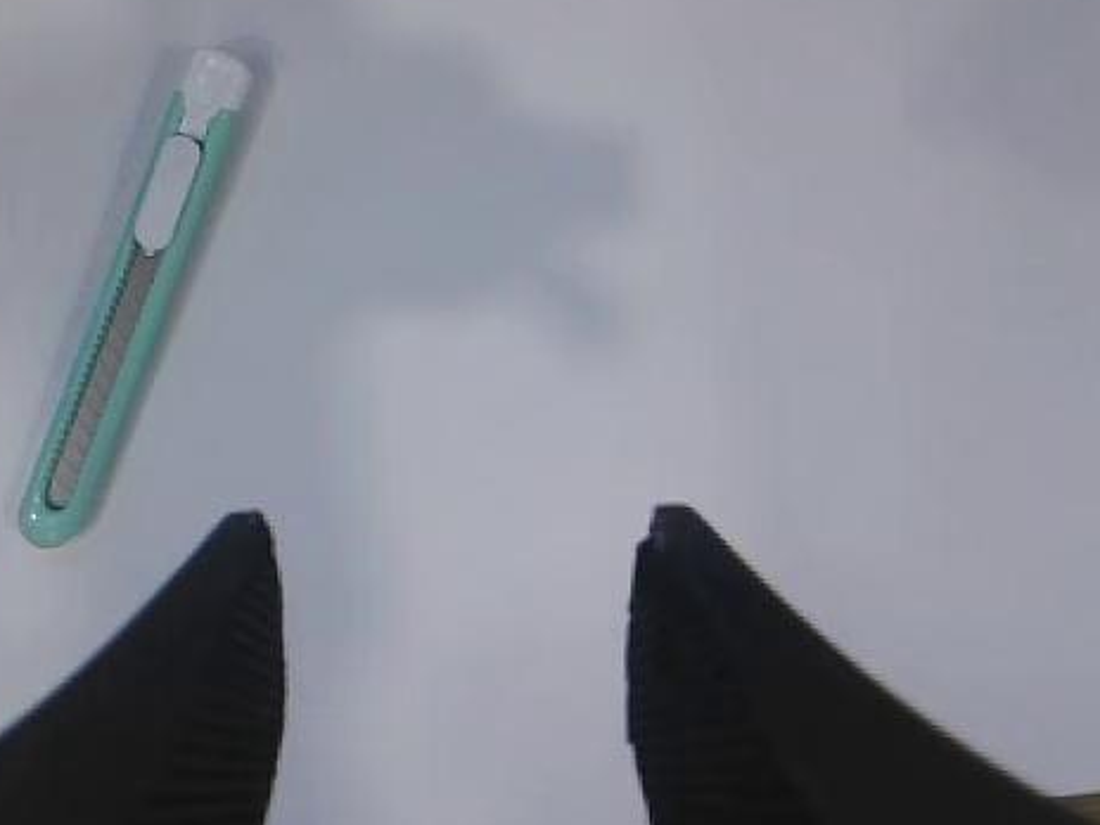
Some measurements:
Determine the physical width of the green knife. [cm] about 2 cm
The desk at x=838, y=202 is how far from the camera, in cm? about 29 cm
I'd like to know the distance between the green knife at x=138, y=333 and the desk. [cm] about 18 cm
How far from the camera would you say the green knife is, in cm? about 29 cm
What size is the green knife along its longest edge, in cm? about 13 cm
